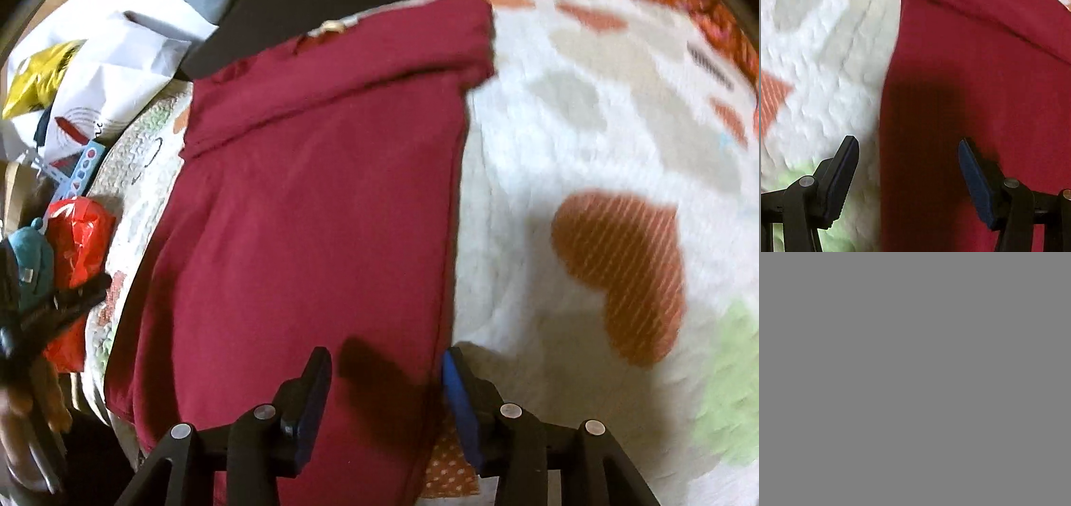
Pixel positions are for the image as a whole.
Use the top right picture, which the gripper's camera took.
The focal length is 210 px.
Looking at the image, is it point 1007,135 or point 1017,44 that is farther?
point 1017,44

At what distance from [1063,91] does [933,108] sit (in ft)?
0.688

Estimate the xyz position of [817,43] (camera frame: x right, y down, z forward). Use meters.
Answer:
(-0.099, -0.080, 0.182)

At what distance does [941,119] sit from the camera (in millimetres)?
189

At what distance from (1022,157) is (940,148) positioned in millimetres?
94

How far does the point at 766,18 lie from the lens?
0.548ft

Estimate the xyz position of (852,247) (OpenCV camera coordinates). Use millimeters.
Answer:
(-48, 98, 142)

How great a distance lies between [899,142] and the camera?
0.570 feet

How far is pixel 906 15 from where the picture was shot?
21.6cm

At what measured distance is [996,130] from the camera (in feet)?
0.660

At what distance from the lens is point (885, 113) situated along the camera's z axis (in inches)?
7.09

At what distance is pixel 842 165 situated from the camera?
0.090m

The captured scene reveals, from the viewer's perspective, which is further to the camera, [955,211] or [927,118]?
[927,118]

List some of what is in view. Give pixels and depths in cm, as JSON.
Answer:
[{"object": "dark red garment", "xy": [992, 86], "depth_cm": 21.7}]

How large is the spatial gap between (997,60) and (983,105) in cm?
6.8

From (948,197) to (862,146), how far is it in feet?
0.272

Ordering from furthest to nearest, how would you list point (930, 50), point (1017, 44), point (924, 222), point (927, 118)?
point (1017, 44)
point (930, 50)
point (927, 118)
point (924, 222)

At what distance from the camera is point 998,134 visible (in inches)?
7.89
